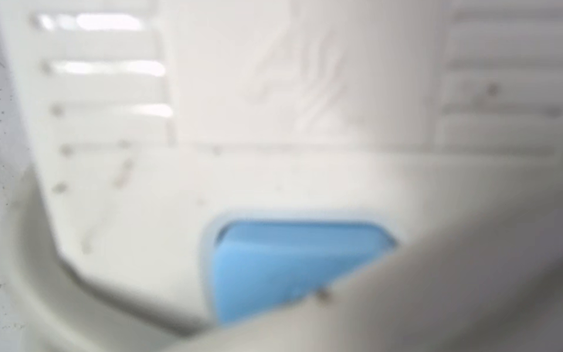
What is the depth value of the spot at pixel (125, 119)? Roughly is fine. The depth is 43 millimetres.
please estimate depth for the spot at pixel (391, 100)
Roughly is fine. The depth is 40 millimetres.
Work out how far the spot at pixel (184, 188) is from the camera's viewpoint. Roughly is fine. Its depth is about 44 millimetres.
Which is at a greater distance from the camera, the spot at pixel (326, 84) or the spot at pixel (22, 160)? The spot at pixel (22, 160) lies farther out.
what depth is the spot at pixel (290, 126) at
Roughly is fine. It's roughly 41 millimetres from the lens.
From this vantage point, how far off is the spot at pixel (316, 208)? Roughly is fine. Maybe 43 millimetres.
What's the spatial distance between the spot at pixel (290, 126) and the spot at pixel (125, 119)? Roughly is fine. Just about 17 millimetres.
